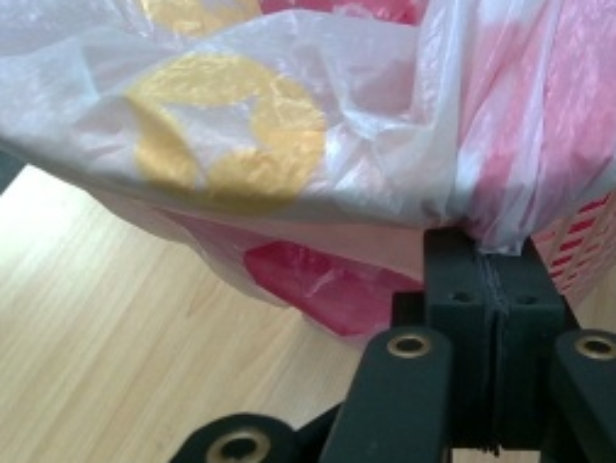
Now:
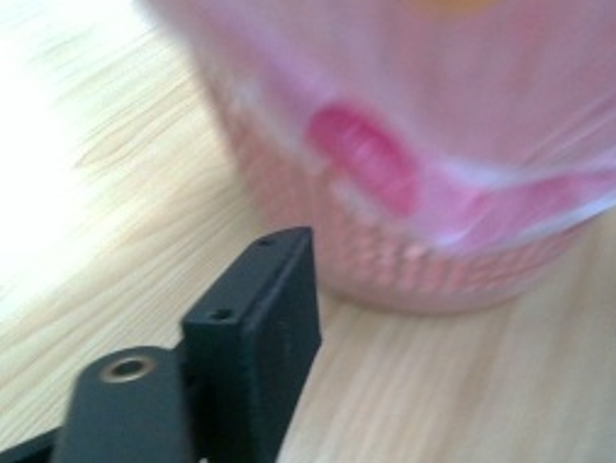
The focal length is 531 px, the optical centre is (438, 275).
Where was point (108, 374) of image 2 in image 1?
on the gripper
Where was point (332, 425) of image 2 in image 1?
out of view
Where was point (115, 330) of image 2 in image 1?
hidden
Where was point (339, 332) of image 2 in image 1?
hidden
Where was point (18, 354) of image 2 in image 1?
out of view
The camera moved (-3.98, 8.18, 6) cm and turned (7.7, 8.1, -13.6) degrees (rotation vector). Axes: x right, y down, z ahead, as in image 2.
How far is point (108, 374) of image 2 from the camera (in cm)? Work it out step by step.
In image 1: it moves with the camera, so can't triangulate
Estimated depth ≈ 7.1 cm
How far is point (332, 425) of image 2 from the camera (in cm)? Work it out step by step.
In image 1: out of view, so can't triangulate
Estimated depth ≈ 21.8 cm
